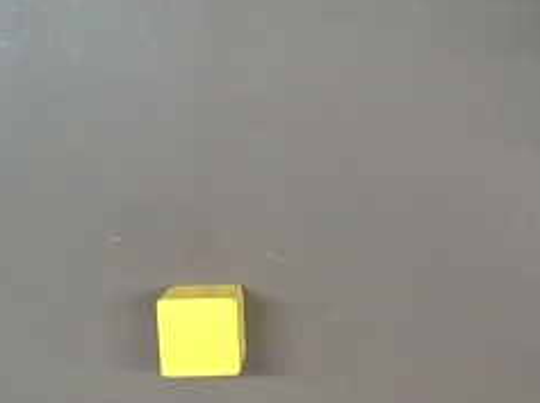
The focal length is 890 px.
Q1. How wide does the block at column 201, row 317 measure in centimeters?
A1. 5.3 centimeters

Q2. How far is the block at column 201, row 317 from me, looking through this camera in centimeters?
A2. 53.4 centimeters

